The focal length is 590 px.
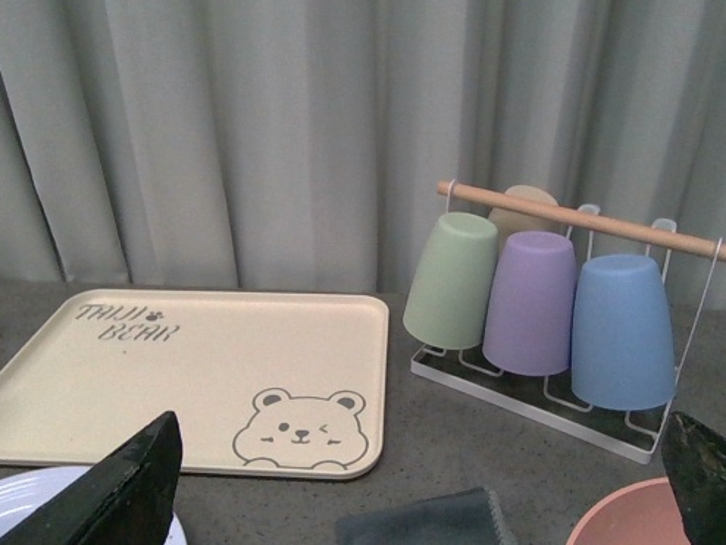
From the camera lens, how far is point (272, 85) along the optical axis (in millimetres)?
614

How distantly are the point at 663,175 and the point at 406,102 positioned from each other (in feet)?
0.947

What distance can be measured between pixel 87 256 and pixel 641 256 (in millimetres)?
621

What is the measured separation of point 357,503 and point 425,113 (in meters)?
0.402

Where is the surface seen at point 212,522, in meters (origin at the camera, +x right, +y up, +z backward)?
(-0.112, -0.185, -0.424)

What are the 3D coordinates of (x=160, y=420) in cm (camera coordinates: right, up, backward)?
(-3.3, -2.4, -9.4)

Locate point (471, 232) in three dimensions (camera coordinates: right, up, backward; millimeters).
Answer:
(90, 33, -492)

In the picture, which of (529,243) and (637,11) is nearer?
(529,243)

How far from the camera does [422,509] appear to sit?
41.9 centimetres

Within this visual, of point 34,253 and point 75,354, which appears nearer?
point 75,354

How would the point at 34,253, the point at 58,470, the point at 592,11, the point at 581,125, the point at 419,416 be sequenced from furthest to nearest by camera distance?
the point at 34,253
the point at 581,125
the point at 592,11
the point at 419,416
the point at 58,470

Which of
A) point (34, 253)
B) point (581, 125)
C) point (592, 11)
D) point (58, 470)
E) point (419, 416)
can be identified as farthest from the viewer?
point (34, 253)

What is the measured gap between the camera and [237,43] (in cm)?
60.7

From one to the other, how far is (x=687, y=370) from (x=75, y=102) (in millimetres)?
701

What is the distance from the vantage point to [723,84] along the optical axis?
0.623 meters

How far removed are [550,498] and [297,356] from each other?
0.282 metres

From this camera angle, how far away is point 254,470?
18.15 inches

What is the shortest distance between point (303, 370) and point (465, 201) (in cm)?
22.9

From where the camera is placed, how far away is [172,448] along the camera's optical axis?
0.095 metres

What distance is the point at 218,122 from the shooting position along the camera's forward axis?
0.655 meters

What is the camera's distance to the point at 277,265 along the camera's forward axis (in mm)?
725

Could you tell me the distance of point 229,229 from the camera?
71.0cm

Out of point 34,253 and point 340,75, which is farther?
point 34,253
